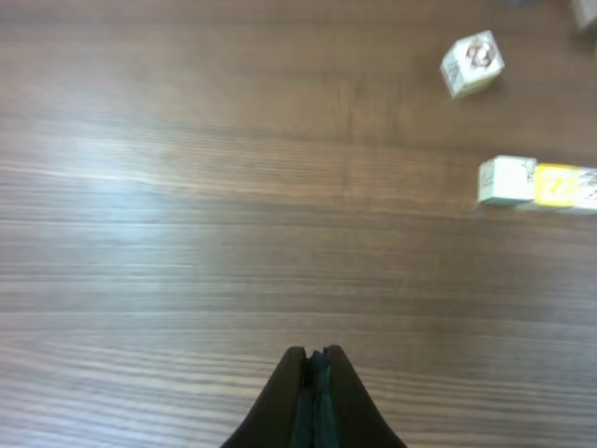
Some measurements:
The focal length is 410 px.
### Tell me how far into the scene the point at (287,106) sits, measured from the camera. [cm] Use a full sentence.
Measured from the camera, the point at (287,106) is 32.0 cm away.

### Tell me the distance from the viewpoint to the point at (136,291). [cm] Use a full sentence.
The range from the camera to the point at (136,291) is 30.9 cm.

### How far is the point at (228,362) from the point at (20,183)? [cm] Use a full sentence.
The Euclidean distance from the point at (228,362) to the point at (20,183) measures 21.0 cm.

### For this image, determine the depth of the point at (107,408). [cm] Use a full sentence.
From the viewpoint of this photo, the point at (107,408) is 30.2 cm away.

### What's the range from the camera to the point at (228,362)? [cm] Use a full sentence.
The image puts the point at (228,362) at a depth of 30.4 cm.

